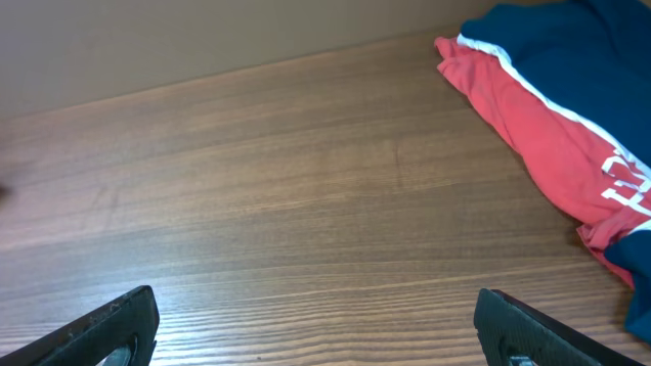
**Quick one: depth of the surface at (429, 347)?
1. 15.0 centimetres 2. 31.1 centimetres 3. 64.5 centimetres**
2

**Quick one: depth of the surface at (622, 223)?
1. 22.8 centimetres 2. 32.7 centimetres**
2

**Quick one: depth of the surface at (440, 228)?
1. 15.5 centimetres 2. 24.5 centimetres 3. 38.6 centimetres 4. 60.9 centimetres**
3

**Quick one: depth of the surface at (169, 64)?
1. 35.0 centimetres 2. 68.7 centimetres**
2

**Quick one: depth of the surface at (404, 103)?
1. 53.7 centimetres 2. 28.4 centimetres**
1

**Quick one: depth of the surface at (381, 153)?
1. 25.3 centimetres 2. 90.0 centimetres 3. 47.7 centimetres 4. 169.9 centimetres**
3

